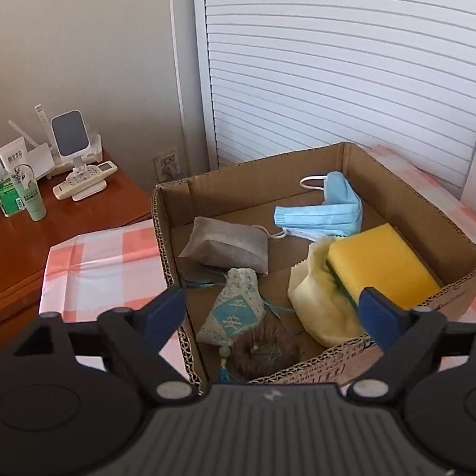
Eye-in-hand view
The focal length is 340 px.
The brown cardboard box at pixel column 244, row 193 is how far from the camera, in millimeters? ~400 mm
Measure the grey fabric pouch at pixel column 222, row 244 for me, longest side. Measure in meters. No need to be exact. ~0.08 m
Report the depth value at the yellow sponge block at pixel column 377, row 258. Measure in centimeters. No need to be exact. ~29 cm
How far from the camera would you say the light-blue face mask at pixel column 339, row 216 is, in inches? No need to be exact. ~12 in
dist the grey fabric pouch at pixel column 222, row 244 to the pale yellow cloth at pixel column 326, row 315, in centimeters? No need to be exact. ~12 cm
